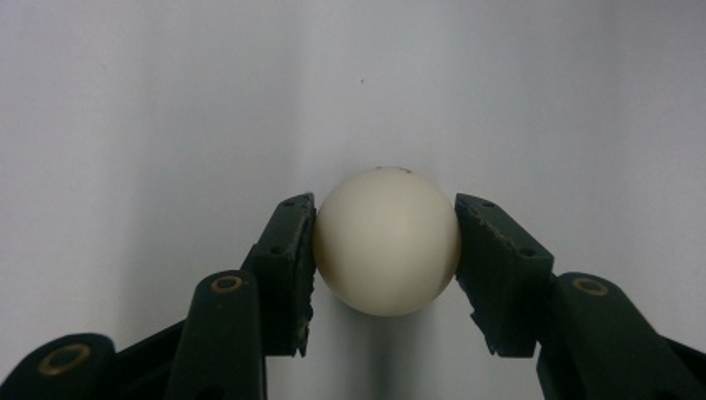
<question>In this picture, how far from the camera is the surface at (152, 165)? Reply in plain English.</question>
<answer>Relative to the camera, the surface at (152, 165) sits at a depth of 13.8 cm.</answer>
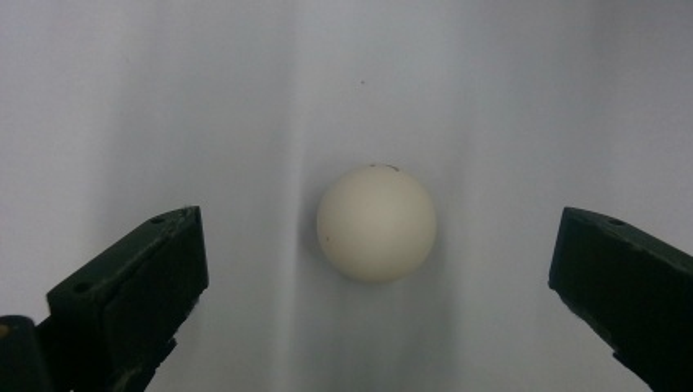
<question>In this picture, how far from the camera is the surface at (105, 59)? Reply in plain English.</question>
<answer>Relative to the camera, the surface at (105, 59) sits at a depth of 15.5 cm.</answer>
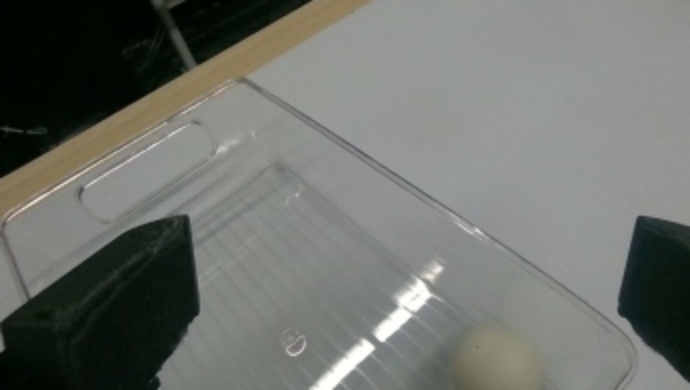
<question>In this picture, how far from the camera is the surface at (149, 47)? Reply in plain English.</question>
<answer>Relative to the camera, the surface at (149, 47) sits at a depth of 193.5 cm.</answer>
